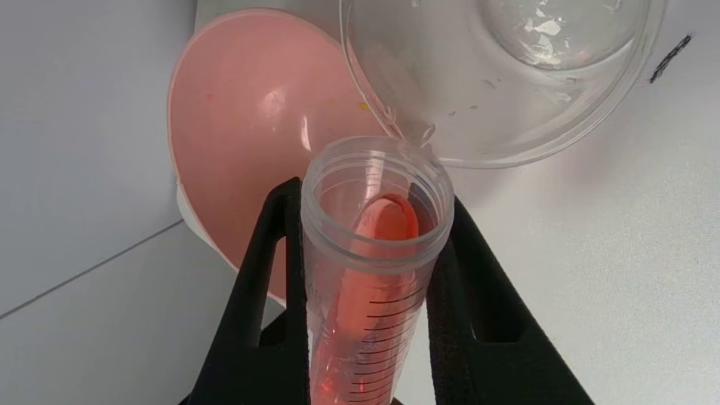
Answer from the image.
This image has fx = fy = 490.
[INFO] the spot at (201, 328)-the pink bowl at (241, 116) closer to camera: The pink bowl at (241, 116).
